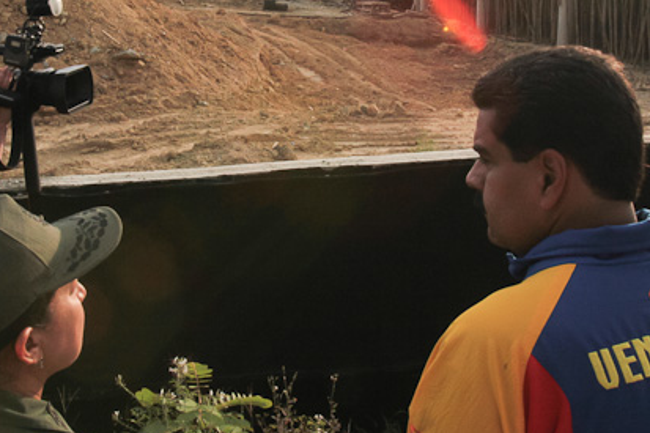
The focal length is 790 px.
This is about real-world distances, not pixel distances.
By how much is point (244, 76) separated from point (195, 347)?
14827 mm

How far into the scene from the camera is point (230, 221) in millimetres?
4180

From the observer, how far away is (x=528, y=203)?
1.51m

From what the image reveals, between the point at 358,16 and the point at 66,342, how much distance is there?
3460cm

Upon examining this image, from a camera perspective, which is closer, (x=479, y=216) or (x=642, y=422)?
(x=642, y=422)

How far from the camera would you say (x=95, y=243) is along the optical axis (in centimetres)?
160

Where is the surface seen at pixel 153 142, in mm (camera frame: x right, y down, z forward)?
(-2893, -1268, 13705)

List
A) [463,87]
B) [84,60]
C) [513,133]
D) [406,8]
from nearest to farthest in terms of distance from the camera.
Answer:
[513,133] < [84,60] < [463,87] < [406,8]

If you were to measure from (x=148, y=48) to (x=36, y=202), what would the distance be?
14.8m

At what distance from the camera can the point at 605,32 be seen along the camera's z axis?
2462 cm

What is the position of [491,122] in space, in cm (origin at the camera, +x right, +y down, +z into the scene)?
(32, -18, 151)

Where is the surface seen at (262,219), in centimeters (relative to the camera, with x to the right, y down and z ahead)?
(-33, 1, 421)

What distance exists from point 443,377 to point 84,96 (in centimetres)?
194

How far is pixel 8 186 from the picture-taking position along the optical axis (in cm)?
411

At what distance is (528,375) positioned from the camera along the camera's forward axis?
1251 mm

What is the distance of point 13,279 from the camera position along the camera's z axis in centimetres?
143

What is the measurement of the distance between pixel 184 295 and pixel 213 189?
0.59m

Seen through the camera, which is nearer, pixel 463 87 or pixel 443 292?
pixel 443 292

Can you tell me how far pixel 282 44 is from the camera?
23.5 metres

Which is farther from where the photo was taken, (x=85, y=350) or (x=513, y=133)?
(x=85, y=350)

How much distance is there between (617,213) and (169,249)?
118 inches

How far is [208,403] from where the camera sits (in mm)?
3445

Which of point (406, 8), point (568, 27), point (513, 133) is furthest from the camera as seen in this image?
point (406, 8)
